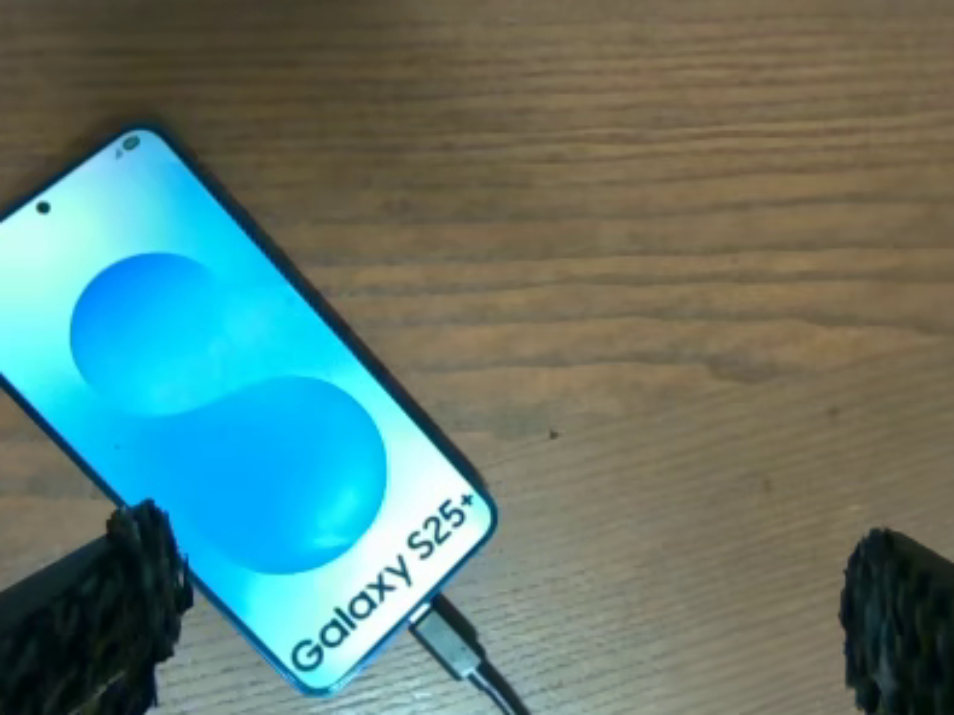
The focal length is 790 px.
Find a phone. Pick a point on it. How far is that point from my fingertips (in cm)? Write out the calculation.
Where the fingertips would meet: at (506, 575), depth: about 9.5 cm
Phone: at (146, 322), depth: about 21.6 cm
Ahead = object depth - fingertip depth = 21.6 - 9.5 = 12.1 cm
Right of the fingertips: about -10.1 cm
Down from the fingertips: about -2.7 cm
Straight-line distance = sqrt(ahead^2 + right^2 + down^2) = sqrt(12.1^2 + (-10.1)^2 + (-2.7)^2) = 16.0 cm
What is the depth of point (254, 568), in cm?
21.9
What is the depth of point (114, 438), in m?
0.211
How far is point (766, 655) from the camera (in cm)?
27.2
